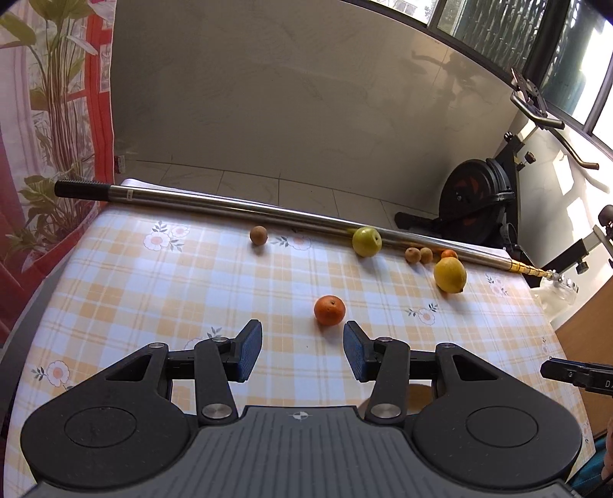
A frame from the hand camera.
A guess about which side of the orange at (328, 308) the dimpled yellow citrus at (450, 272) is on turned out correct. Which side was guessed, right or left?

right

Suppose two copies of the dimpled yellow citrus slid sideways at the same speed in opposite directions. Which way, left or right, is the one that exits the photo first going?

right

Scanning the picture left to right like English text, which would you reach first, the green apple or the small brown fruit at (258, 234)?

the small brown fruit

